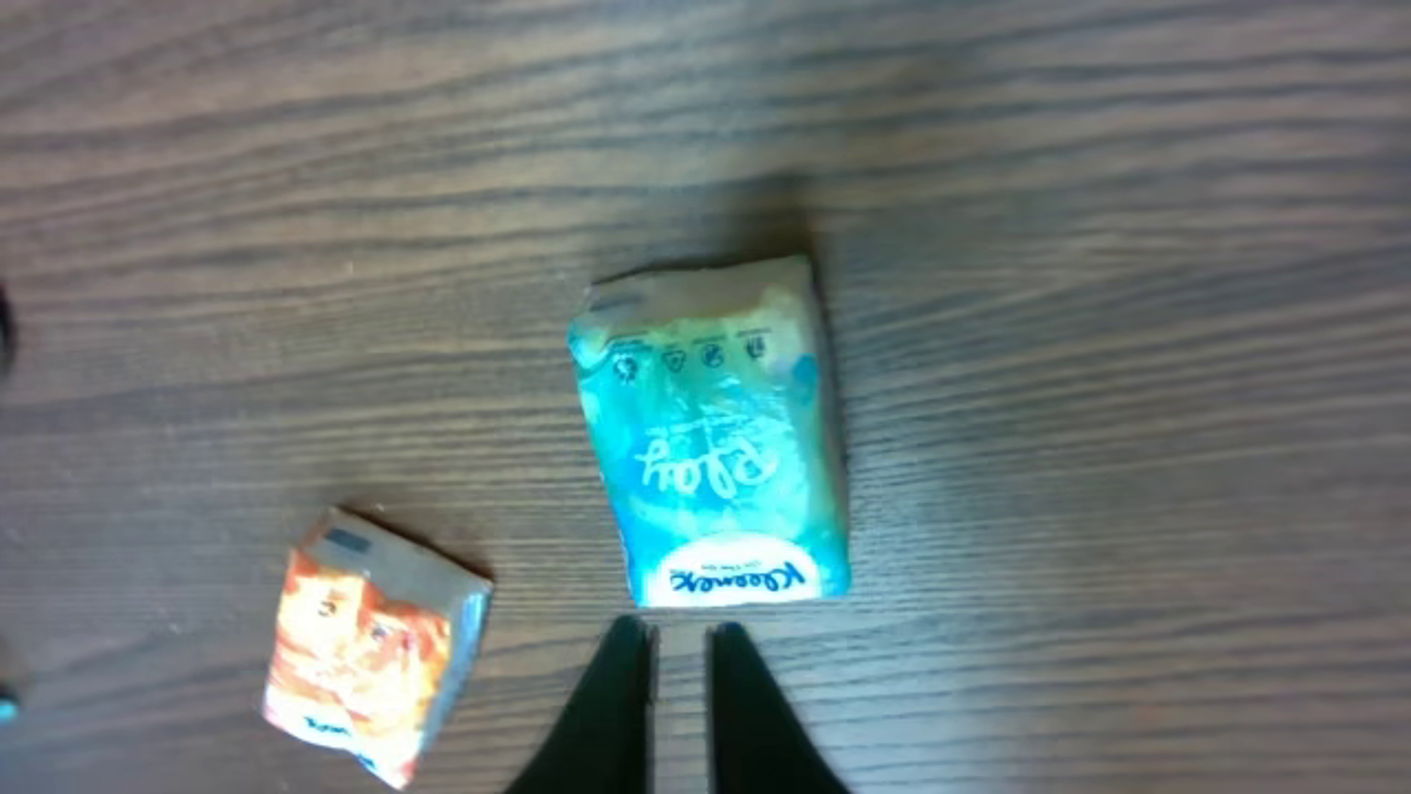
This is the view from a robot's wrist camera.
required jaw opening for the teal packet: 1.9 inches
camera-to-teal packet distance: 5.3 inches
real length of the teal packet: 2.9 inches
